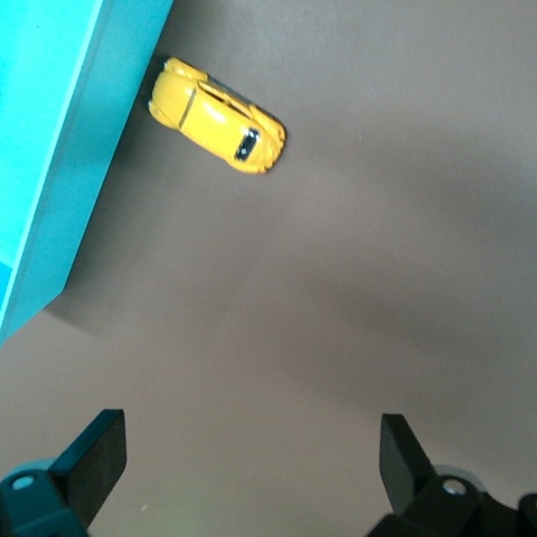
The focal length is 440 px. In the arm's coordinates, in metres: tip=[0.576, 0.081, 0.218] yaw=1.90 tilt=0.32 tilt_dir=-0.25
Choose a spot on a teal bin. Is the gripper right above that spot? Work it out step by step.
Teal bin: at (29, 83)
Where the gripper would land: (314, 256)
Offset right in the image ≈ -0.238 m
Offset up in the image ≈ 0.144 m
Image right, in the arm's axes = (cos(yaw), sin(yaw)) = (cos(1.90), sin(1.90)) = (-0.323, 0.946)
Image up, in the arm's axes = (-sin(yaw), cos(yaw)) = (-0.946, -0.323)
Move = offset right · image right + offset up · image up = -0.238 · (-0.323, 0.946) + 0.144 · (-0.946, -0.323) = (-0.059, -0.272) m
Target = tip + move = (0.576, 0.081) + (-0.059, -0.272) = (0.517, -0.191) m
Distance to move = √((-0.059)² + (-0.272)²) = 0.278 m
Lined up (within 0.02 m)? 0.278 ≥ 0.02, so no
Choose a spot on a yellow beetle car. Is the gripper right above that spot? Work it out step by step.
Yellow beetle car: at (191, 103)
Where the gripper would land: (314, 256)
Offset right in the image ≈ -0.085 m
Offset up in the image ≈ 0.123 m
Image right, in the arm's axes = (cos(yaw), sin(yaw)) = (cos(1.90), sin(1.90)) = (-0.323, 0.946)
Image up, in the arm's axes = (-sin(yaw), cos(yaw)) = (-0.946, -0.323)
Move = offset right · image right + offset up · image up = -0.085 · (-0.323, 0.946) + 0.123 · (-0.946, -0.323) = (-0.089, -0.120) m
Target = tip + move = (0.576, 0.081) + (-0.089, -0.120) = (0.487, -0.039) m
Distance to move = √((-0.089)² + (-0.120)²) = 0.149 m
Lined up (within 0.02 m)? 0.149 ≥ 0.02, so no
